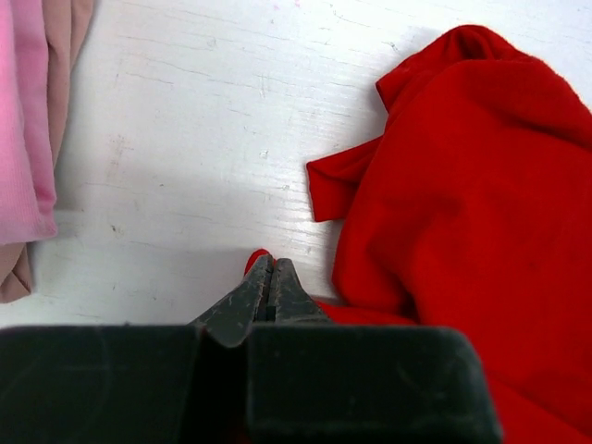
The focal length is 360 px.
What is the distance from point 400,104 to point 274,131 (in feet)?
0.200

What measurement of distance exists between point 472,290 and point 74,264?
0.189 m

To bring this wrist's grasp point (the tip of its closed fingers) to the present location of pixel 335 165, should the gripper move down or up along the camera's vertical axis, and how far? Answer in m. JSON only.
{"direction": "up", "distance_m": 0.047}

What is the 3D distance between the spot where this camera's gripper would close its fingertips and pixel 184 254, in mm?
55

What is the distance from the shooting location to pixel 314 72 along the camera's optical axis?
18.3 centimetres

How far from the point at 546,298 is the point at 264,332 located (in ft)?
0.623

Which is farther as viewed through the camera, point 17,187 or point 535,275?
point 535,275

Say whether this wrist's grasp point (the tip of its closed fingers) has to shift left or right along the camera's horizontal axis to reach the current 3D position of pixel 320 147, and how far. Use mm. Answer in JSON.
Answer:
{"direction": "right", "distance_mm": 21}

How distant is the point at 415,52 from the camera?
0.187 m

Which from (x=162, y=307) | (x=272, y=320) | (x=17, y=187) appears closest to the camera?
(x=272, y=320)

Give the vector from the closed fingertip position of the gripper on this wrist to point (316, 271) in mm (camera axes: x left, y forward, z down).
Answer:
(-19, 34, 6)

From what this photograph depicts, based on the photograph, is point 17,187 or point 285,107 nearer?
point 17,187

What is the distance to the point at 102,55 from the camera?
175 mm

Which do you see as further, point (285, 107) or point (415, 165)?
point (285, 107)

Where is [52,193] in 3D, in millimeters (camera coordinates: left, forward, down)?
(96, 147, -13)

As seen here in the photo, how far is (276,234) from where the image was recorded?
0.182 meters

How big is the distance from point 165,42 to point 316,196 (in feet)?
0.351

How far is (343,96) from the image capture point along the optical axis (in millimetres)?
184

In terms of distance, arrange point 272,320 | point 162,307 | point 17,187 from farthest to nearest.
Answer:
point 162,307 → point 17,187 → point 272,320

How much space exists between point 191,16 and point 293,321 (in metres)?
0.166

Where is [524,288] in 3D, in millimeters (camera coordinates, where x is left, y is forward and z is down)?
(-113, 172, 30)

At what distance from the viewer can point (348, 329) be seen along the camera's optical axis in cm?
3.4

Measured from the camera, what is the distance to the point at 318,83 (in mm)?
183

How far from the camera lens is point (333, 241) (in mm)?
184

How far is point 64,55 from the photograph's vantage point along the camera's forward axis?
0.518 feet

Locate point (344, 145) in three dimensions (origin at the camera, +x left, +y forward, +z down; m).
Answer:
(-0.028, 0.184, -0.040)
